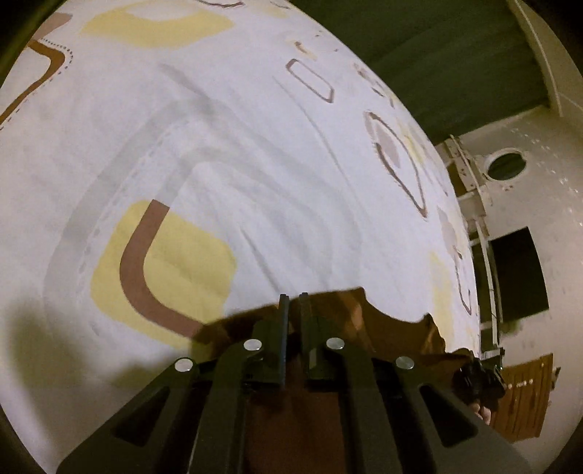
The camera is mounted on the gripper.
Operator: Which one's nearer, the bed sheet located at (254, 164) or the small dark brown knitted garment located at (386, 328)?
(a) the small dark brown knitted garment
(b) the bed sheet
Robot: b
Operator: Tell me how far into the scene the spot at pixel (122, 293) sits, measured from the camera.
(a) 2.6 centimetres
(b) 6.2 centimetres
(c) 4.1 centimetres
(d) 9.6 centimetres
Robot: d
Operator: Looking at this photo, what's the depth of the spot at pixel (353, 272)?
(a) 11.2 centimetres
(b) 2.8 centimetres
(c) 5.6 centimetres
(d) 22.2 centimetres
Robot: d
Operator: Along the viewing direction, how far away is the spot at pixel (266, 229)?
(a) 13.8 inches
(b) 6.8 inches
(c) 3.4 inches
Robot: b
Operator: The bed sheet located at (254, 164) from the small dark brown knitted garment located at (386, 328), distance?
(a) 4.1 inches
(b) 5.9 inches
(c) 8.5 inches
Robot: c
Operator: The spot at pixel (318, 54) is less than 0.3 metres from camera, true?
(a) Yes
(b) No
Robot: b
